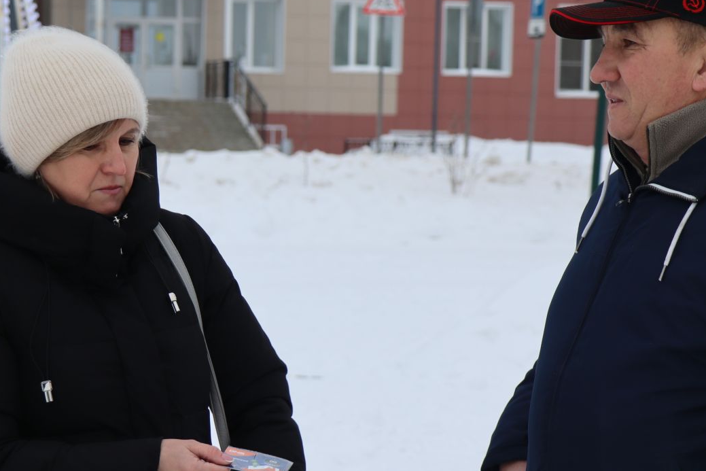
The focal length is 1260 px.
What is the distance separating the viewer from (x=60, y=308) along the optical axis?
2108 mm

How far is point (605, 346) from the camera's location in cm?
209

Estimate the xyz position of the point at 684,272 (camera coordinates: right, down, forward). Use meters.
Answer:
(0.51, 0.06, 2.01)

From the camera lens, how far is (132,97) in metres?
2.25

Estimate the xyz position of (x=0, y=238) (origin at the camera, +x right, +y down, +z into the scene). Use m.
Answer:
(-0.61, 0.00, 2.14)

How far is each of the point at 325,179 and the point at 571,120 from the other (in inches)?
594

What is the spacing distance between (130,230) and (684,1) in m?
0.99

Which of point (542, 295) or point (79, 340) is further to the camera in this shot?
point (542, 295)

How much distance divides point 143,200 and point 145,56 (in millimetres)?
24869

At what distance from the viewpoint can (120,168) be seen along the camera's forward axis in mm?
2212

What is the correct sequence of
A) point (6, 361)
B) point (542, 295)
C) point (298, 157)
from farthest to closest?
point (298, 157) → point (542, 295) → point (6, 361)

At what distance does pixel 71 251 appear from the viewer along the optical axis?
210 centimetres

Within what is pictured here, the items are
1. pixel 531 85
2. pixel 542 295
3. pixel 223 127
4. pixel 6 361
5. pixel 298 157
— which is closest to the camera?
pixel 6 361

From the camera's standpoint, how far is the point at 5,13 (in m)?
6.46

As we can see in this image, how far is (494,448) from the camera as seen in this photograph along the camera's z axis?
2.48 meters

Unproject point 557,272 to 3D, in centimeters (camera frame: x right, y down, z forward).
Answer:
(165, 31, 1048)

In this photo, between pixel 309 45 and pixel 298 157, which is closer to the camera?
pixel 298 157

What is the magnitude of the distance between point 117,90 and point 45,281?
0.36m

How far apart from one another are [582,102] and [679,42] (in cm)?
2809

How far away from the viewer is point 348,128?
91.7 feet

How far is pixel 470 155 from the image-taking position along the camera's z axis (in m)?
20.4

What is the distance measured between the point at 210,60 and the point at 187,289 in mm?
24825

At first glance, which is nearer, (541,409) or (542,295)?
(541,409)
